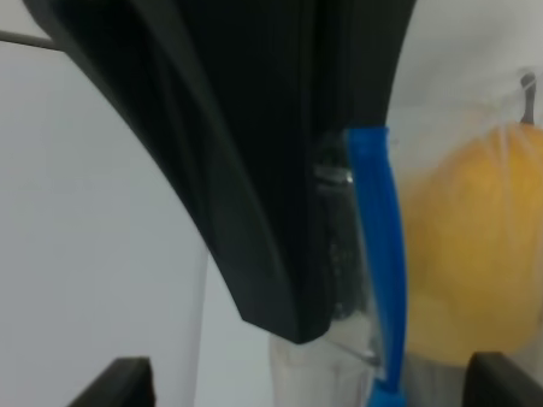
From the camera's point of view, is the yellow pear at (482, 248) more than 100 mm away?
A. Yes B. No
A. Yes
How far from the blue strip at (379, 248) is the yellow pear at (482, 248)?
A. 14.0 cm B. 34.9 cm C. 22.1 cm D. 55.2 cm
A. 14.0 cm
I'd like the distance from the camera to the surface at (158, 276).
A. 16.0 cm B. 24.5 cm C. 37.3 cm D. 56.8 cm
D. 56.8 cm
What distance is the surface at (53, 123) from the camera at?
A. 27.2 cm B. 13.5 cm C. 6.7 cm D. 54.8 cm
D. 54.8 cm
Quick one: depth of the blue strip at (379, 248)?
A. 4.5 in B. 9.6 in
A. 4.5 in
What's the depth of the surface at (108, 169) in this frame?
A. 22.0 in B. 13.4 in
A. 22.0 in
